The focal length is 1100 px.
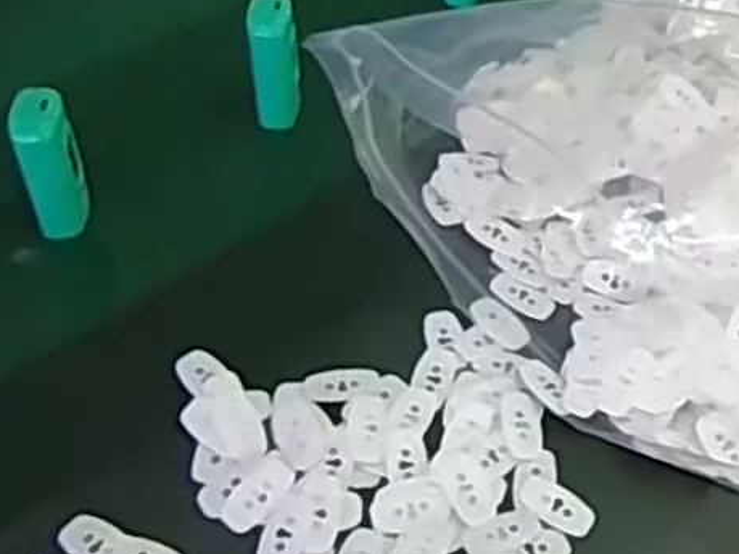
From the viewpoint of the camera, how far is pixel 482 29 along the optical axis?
595 millimetres

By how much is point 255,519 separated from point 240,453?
2.9 centimetres

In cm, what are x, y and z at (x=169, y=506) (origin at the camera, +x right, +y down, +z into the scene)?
(-7.4, 8.7, 43.5)

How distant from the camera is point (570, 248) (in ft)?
1.69

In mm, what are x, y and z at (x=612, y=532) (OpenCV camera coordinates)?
(96, 101, 428)

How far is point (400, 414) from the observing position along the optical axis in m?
0.46

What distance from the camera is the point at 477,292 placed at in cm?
49.9

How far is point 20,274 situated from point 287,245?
119mm

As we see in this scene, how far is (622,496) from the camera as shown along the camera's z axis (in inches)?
17.19

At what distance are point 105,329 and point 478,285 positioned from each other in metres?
0.16

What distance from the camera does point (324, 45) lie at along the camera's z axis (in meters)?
0.55

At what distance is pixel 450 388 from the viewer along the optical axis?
1.535 feet

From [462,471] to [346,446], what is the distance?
47 mm

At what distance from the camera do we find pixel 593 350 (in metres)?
0.46

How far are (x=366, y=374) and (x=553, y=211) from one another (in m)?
0.13

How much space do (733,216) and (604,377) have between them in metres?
0.10

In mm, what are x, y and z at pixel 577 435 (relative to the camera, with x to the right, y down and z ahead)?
(86, 66, 449)

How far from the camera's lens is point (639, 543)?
42.4 centimetres
